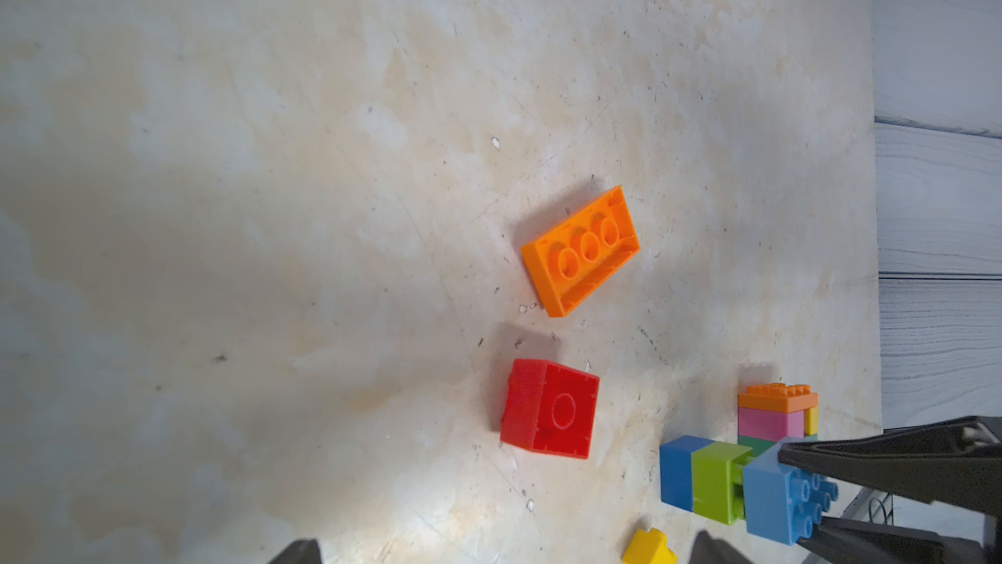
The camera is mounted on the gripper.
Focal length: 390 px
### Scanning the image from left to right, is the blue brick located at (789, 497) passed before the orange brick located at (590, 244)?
no

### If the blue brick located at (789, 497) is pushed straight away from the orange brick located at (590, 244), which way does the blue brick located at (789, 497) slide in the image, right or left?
right

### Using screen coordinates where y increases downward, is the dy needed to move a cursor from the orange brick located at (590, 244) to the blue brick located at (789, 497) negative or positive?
positive

